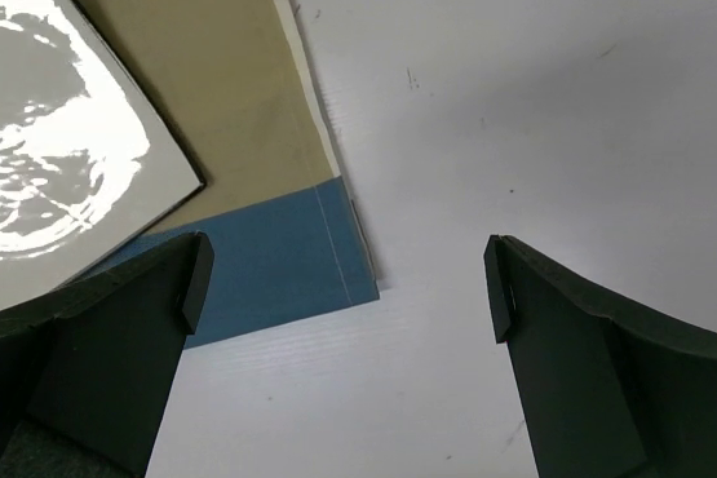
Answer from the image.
Q: Quick check: fingertips to the plate at [30, 159], along the approach axis, how far?
A: 15.6 cm
Q: How far to the side of the end effector does the plate at [30, 159] lie?
A: Left: 23.1 cm
